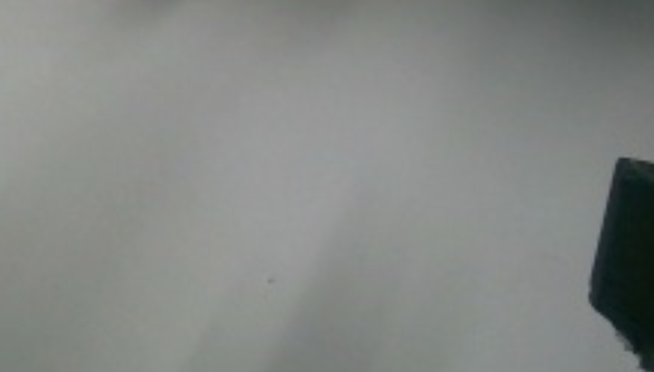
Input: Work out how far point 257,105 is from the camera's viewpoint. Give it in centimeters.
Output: 20.7
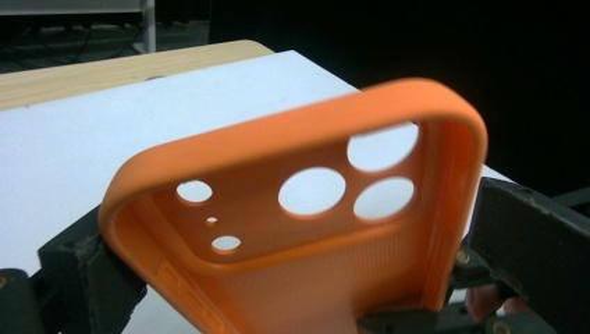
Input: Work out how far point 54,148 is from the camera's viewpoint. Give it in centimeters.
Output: 24.9
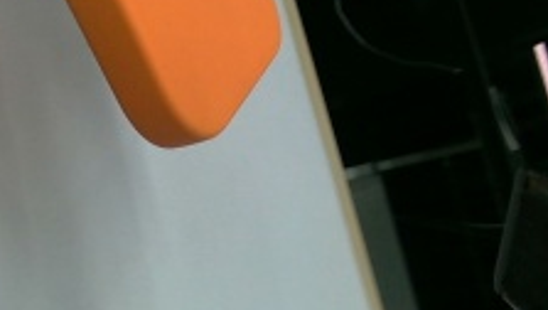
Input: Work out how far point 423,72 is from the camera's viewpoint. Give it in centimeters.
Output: 145.7
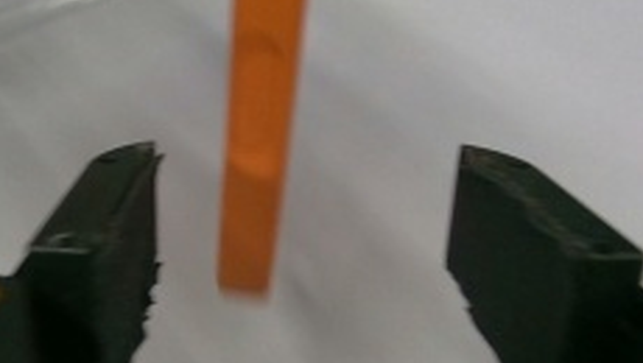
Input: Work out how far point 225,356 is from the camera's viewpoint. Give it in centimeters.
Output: 17.4
